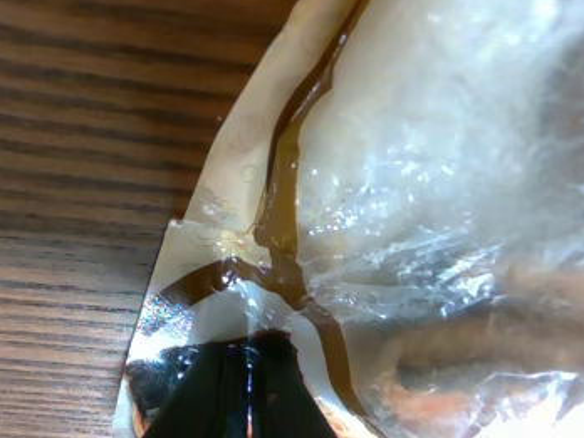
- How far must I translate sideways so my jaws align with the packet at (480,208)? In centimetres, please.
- 3.5 cm right
